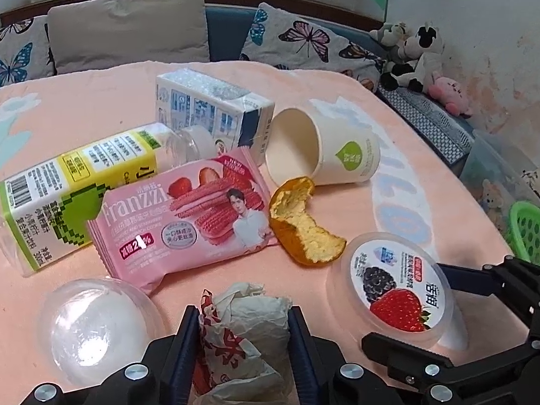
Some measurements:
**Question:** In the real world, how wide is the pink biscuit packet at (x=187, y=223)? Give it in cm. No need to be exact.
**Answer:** Around 6cm across.

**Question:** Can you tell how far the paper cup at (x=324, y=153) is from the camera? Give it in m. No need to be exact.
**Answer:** 0.21m, roughly.

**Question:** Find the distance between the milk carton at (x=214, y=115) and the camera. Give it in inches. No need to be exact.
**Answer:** I'd estimate 9in.

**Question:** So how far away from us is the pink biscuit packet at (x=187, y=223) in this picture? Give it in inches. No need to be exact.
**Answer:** Its depth is about 7in.

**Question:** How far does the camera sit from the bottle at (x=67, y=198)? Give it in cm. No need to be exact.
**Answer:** The camera is 15cm from the bottle at (x=67, y=198).

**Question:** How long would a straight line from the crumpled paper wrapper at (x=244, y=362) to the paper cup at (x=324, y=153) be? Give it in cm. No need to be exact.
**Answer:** They're about 16cm apart.

